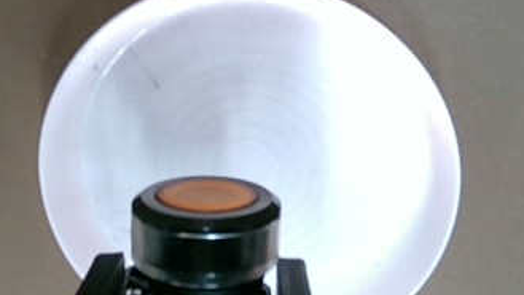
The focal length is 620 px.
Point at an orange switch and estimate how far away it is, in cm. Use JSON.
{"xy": [204, 243], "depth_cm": 13.8}
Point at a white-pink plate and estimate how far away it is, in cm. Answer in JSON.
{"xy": [258, 83], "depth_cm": 26.0}
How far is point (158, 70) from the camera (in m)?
0.260
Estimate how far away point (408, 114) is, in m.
0.259
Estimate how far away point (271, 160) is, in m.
0.270
